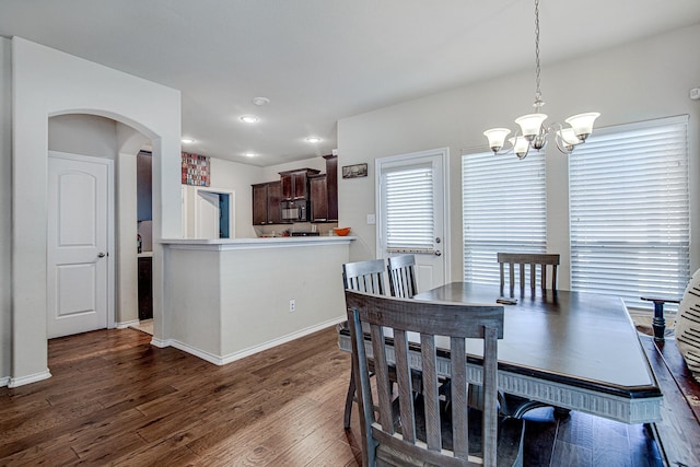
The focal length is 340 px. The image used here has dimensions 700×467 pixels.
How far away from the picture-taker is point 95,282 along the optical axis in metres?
4.06

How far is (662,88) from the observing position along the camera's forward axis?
8.39 ft

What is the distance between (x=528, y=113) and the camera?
310cm

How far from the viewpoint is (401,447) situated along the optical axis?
3.52ft

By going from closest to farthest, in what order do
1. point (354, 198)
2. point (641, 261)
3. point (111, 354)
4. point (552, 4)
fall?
point (552, 4)
point (641, 261)
point (111, 354)
point (354, 198)

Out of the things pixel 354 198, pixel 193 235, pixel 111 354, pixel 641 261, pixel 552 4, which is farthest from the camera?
pixel 193 235

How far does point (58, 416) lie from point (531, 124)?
3.42 meters

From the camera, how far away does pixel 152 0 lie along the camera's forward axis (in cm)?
216

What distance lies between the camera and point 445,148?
11.7 feet

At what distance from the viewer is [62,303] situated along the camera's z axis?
381cm

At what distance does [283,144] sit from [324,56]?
9.73 ft

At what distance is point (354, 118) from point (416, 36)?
1823 millimetres

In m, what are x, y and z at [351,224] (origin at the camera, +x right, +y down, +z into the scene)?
(0.02, -0.12, 4.41)

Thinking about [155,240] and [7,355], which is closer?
[7,355]

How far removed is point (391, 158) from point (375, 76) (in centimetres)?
101

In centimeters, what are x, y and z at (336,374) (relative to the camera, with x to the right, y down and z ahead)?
(-11, 116, 275)

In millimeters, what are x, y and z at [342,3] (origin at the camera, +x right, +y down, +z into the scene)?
(-47, -1509, 2203)

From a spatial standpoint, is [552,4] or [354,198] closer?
[552,4]

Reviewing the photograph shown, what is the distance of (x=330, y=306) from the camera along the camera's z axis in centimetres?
419

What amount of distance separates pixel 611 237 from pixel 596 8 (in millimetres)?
1704

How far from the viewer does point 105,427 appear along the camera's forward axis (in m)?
2.04

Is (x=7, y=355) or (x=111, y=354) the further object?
(x=111, y=354)

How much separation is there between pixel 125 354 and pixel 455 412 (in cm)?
345
